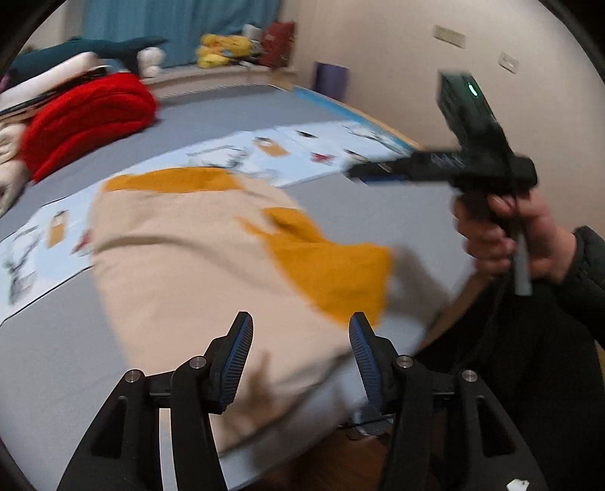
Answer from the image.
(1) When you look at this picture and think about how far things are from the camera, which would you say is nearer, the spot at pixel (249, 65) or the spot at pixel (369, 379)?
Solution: The spot at pixel (369, 379)
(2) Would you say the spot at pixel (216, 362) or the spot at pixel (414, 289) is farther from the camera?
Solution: The spot at pixel (414, 289)
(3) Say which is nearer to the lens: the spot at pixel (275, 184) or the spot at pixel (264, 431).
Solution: The spot at pixel (264, 431)
